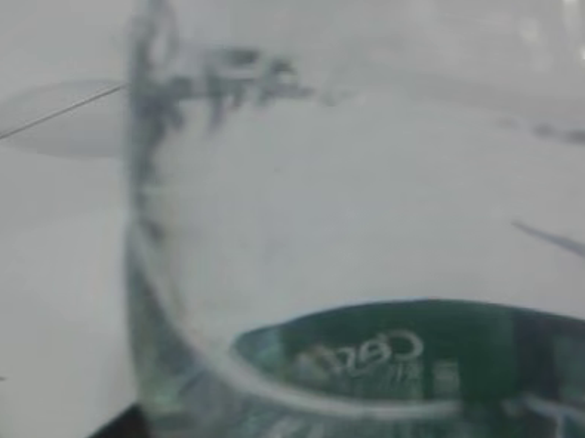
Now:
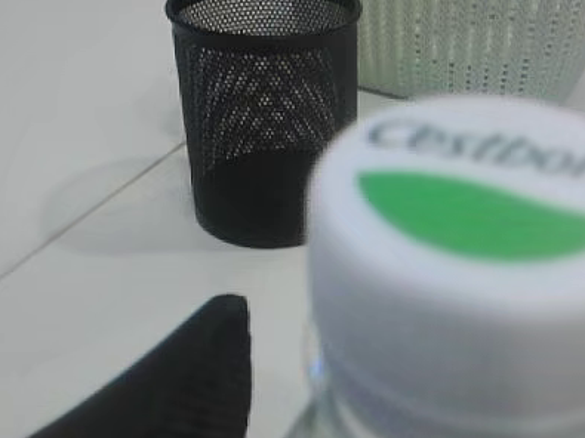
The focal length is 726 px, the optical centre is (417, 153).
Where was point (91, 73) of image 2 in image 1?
[58, 1]
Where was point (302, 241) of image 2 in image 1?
hidden
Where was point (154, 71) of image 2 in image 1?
[128, 6]
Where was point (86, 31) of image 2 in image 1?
out of view
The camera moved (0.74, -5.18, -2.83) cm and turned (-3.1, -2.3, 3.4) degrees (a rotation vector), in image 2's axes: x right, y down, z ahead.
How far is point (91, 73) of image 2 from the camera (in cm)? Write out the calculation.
In image 1: (58, 1)
Lens distortion: small
Corrected for the turn = (58, 1) rotated by (3.1, 2.3, -3.4) degrees = (80, -16)
Shift in y = -16 - 73 = -89 px
Pixels from centre = -16 - 153 = -169 px
Depth = (focal length · move down - pixels from centre · move ahead) / shift = (726 · (-5.18) - (-169) · (-2.83)) / (-89) = (-3760.68 - 478.27) / (-89) = -4238.95 / (-89) = 47.6 cm
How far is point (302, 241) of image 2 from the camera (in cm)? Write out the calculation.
In image 1: hidden, so can't triangulate
Estimated depth ≈ 33.9 cm
